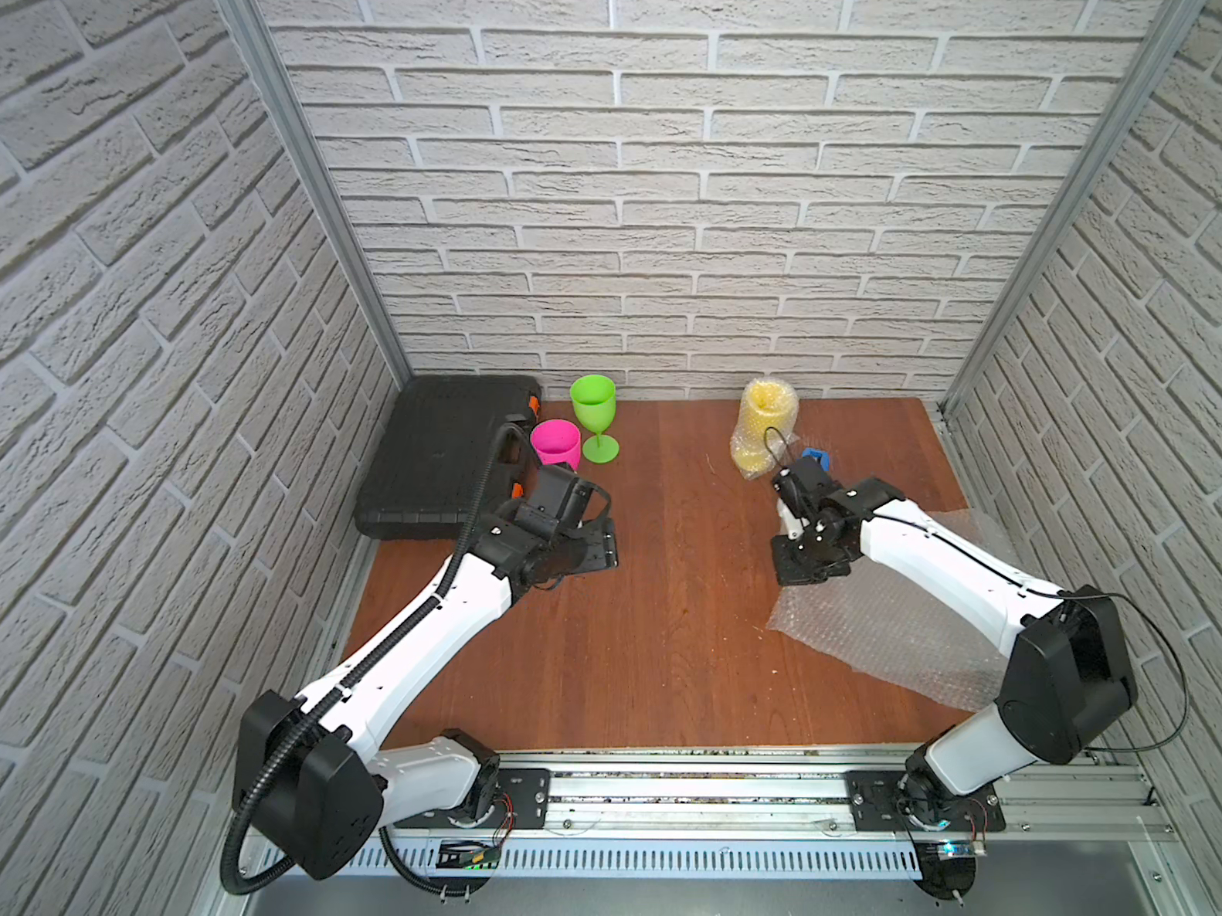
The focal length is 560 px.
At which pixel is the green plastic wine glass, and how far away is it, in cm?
(595, 397), 104.3 cm
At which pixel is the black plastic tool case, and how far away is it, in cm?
(450, 458), 103.9 cm
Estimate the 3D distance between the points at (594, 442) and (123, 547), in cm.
71.5
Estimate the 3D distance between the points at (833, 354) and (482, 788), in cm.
98.7
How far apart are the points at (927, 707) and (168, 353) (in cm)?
108.7
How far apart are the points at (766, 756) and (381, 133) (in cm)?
109.2
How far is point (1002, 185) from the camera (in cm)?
90.3
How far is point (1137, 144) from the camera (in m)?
0.79
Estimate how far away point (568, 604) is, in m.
0.94
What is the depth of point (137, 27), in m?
0.58
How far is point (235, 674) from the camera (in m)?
0.74
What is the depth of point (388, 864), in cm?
70.7
